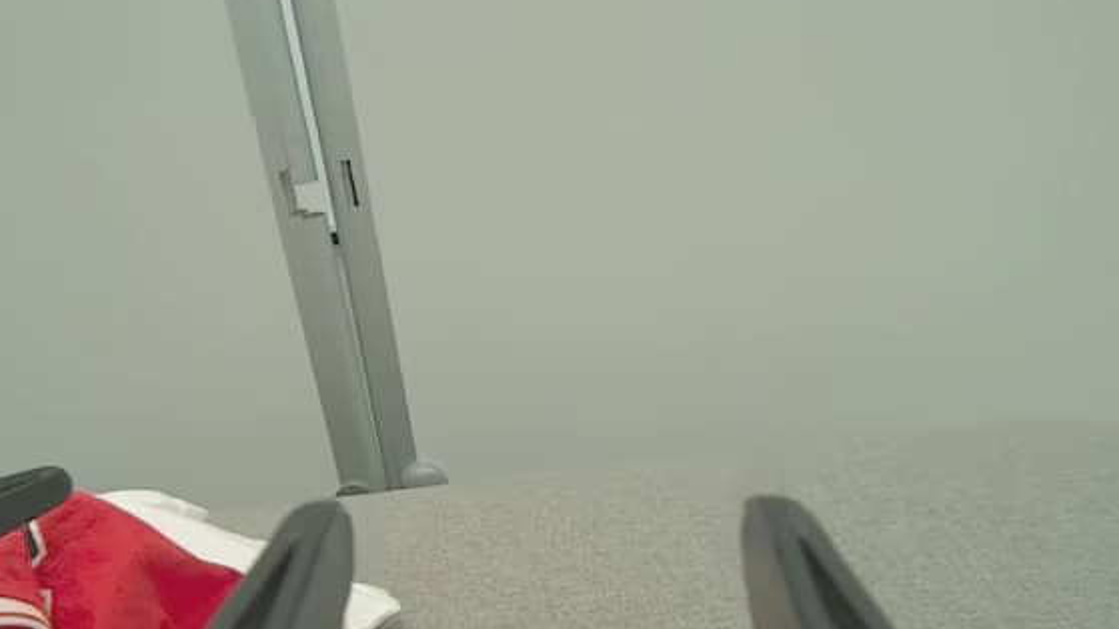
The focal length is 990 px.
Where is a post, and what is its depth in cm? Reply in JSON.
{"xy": [291, 135], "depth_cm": 75.5}
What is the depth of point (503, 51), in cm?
73.8
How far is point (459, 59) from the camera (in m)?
0.740
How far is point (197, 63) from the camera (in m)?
0.731
